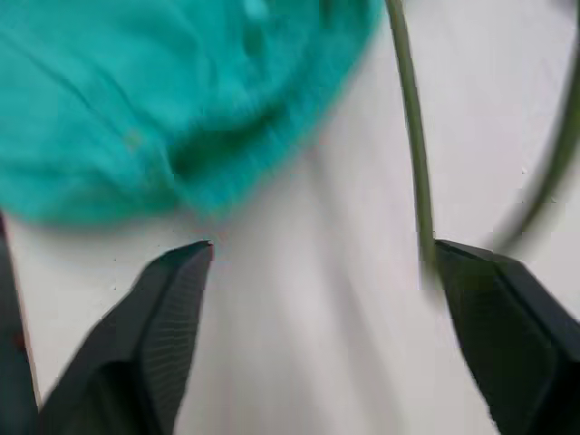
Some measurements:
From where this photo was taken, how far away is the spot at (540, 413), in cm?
~6.3cm
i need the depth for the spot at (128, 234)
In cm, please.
~14.3cm
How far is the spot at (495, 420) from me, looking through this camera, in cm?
~7.2cm
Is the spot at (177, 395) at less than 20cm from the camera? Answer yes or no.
Yes
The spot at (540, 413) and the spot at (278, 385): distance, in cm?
~11.3cm
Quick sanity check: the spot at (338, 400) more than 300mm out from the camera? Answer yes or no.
No
